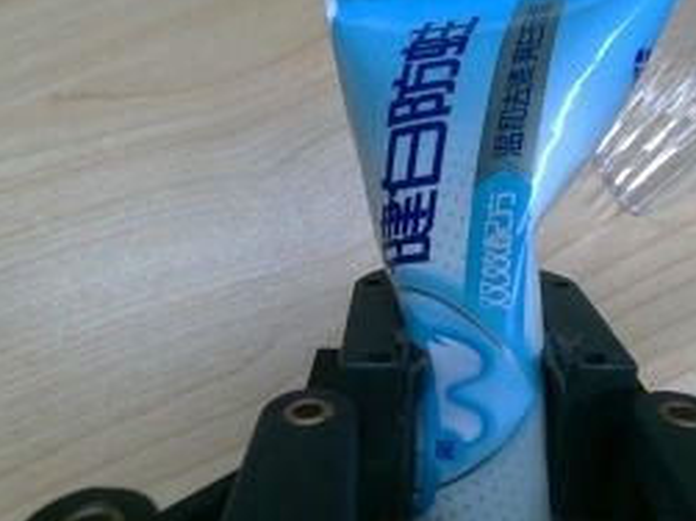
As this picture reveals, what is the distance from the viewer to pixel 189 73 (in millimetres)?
191

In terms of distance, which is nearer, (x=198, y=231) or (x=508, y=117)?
(x=508, y=117)

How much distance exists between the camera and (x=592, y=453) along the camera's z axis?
0.254 feet

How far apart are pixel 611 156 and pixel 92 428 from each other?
0.162 meters

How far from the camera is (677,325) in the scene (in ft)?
0.533

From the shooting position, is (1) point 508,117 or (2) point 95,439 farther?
(2) point 95,439

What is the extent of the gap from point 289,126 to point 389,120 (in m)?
0.107

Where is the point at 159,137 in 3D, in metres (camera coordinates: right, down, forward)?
(-0.055, -0.036, 0.185)

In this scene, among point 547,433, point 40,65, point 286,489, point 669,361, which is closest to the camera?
point 286,489

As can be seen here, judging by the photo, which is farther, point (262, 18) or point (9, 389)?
point (262, 18)

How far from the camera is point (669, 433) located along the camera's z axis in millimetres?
66

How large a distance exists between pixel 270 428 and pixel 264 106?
0.439ft

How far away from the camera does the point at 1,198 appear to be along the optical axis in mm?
181

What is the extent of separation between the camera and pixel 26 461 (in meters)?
0.159

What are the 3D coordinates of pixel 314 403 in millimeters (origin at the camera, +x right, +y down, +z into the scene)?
(-4, 18, 76)

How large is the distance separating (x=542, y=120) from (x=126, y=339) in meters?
0.130

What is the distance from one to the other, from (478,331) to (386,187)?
0.92 inches

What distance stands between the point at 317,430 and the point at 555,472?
0.035 metres

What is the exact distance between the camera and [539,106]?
77 millimetres

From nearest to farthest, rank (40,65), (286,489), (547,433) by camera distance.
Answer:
(286,489) < (547,433) < (40,65)

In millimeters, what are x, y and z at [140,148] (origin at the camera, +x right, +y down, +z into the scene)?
(-60, -33, 184)

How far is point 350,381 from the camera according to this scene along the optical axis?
7.9cm

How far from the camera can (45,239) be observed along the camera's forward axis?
0.579 ft
